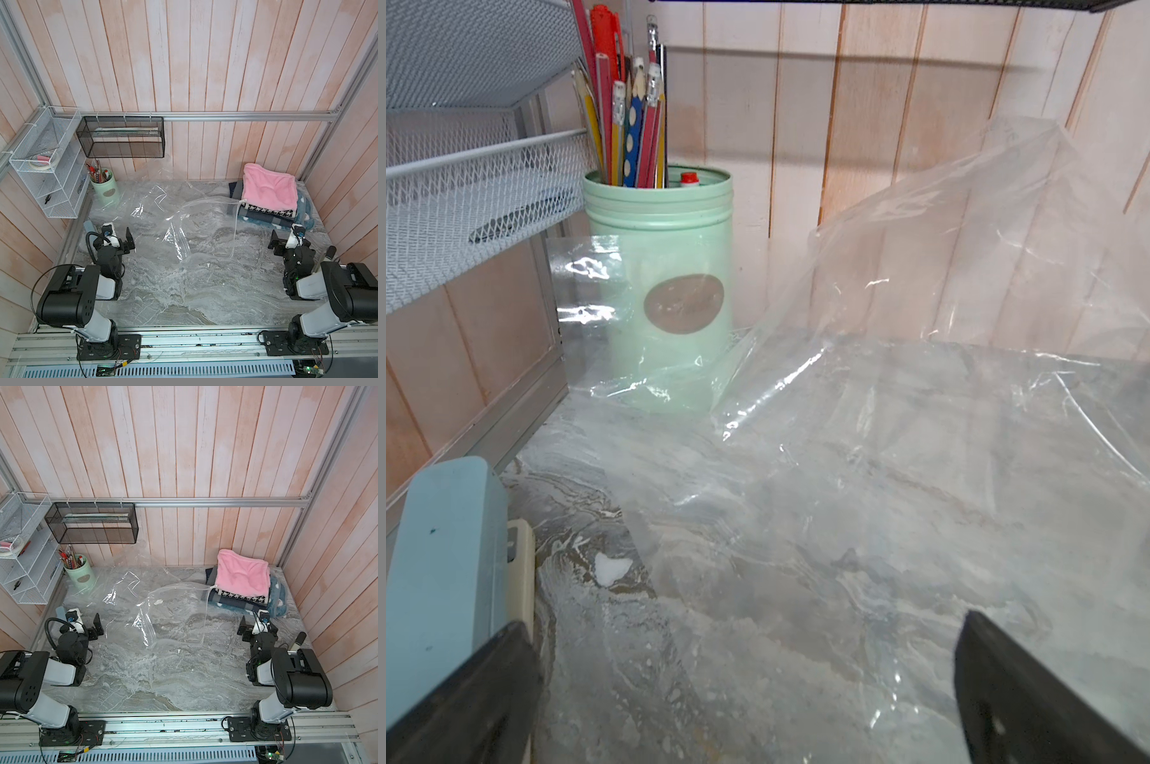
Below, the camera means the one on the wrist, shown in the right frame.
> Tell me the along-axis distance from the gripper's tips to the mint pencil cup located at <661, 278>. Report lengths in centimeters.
22.6
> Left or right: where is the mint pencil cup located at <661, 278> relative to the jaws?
left
